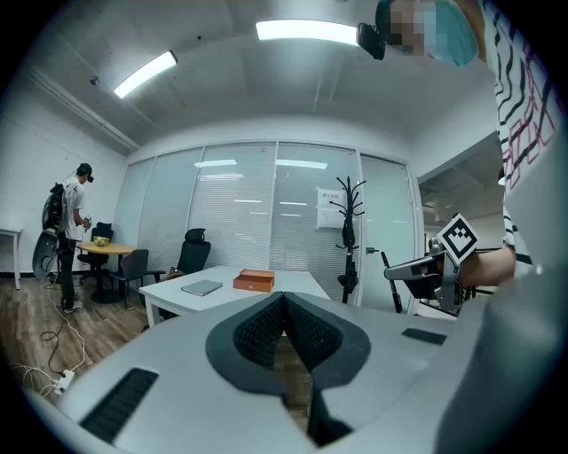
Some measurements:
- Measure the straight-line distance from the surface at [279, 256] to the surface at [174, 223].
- Approx. 1.53 m.
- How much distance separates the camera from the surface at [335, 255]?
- Approx. 1.47 m.
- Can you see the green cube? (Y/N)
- N.
